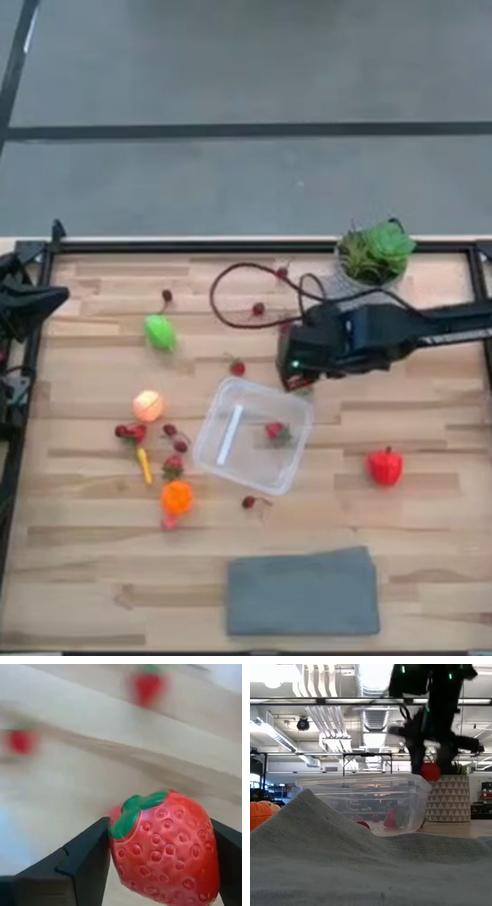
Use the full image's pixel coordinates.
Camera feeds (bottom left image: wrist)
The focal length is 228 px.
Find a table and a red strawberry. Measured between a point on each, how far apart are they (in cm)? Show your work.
Table: at (59, 782), depth ≈ 20.9 cm
Red strawberry: at (164, 848), depth ≈ 7.7 cm
Difference across the image ≈ 8.7 cm
Depth difference = 20.9 − 7.7 = 13.2 cm
Distance = √(difference across the image² + depth difference²) = √(8.7² + 13.2²) = 15.8 cm
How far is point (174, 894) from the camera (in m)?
0.080
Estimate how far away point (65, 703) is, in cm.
21.3
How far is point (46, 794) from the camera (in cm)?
20.9
